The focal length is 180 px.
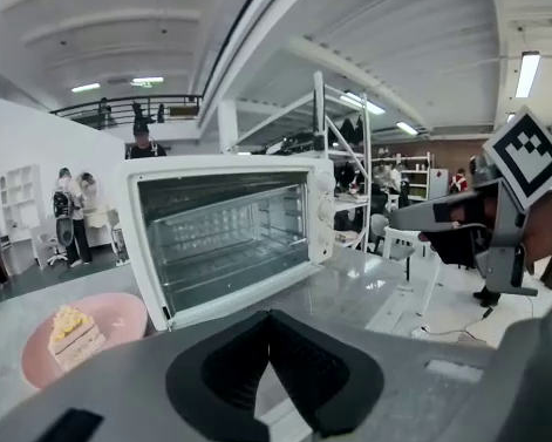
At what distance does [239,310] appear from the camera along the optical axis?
29.3 centimetres

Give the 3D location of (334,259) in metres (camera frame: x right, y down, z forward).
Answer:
(0.166, 0.109, 0.484)

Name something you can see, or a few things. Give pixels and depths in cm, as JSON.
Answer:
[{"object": "pink plate", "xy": [124, 318], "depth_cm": 23.8}, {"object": "toaster oven", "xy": [229, 232], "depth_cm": 52.3}, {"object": "door", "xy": [244, 292], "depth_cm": 31.1}]

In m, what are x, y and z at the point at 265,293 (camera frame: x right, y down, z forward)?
(-0.020, 0.139, 0.325)

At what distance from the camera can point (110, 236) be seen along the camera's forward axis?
2385mm

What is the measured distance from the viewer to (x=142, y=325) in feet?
0.69

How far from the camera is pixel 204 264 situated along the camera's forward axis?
0.46m

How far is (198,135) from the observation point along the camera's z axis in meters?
4.29

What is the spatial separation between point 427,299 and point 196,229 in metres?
2.00

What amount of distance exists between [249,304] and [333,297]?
16.3 cm

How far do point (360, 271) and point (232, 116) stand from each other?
2.93 m

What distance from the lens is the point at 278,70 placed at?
6.834 feet

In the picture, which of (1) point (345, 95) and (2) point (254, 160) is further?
(1) point (345, 95)

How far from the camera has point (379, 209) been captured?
7.874 ft

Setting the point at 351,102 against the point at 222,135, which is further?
the point at 222,135

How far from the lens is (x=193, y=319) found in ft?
0.82

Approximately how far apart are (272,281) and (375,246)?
1864mm

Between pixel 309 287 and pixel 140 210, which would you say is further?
pixel 309 287
